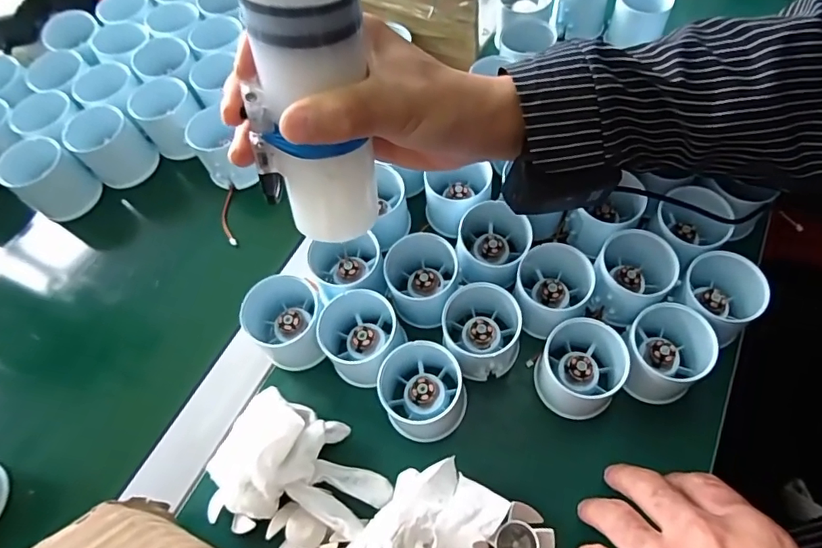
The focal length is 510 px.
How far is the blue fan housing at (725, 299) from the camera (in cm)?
35.1
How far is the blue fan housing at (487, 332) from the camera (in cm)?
35.1
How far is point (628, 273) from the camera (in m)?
0.34
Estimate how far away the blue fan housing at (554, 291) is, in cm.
36.2
